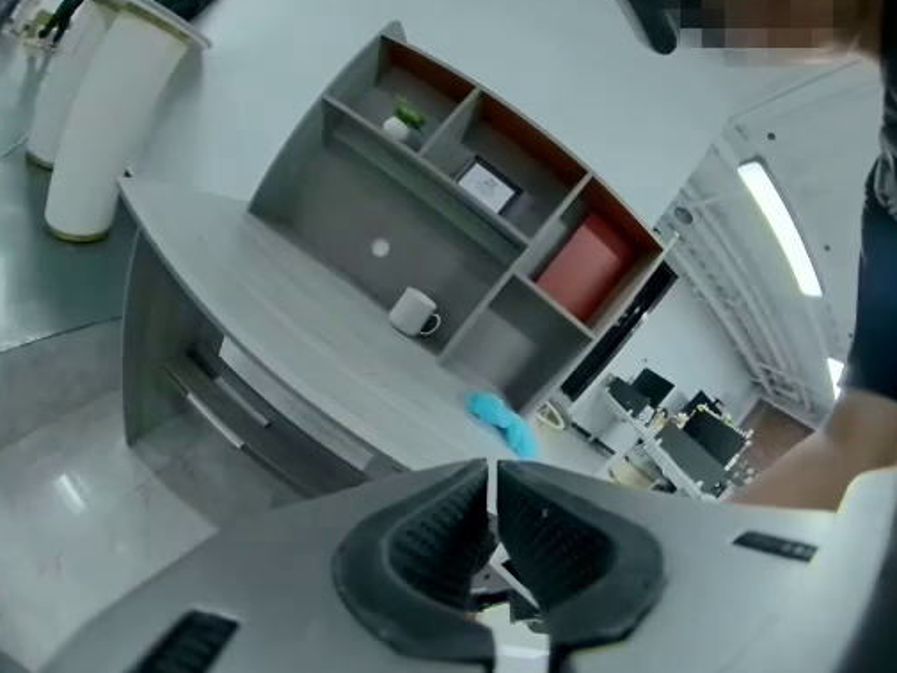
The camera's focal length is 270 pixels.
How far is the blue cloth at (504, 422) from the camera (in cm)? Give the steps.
True size ≈ 18.2 cm
Edges: (472, 393), (538, 453)
Size in pixels = sqrt((538 - 472)^2 + (453 - 393)^2) = 89 px
Depth = focal length * true size / size in pixels = 270 * 18.2 / 89 = 55.2 cm
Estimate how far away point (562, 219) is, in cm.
66.2
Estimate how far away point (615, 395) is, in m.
3.194
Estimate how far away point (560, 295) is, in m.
0.676
